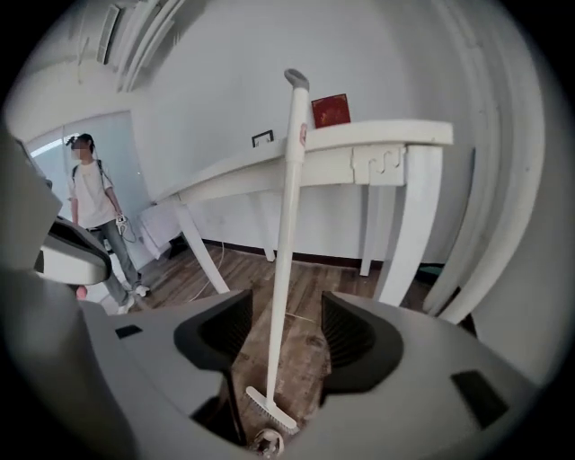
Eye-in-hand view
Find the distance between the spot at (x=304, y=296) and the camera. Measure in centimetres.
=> 78 centimetres.
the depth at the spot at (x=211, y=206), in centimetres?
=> 124 centimetres.
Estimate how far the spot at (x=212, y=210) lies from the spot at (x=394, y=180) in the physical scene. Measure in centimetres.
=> 146 centimetres.
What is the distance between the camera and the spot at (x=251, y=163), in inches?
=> 8 inches.
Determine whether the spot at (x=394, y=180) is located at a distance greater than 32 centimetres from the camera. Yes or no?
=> No.
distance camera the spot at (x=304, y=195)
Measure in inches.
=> 32 inches.
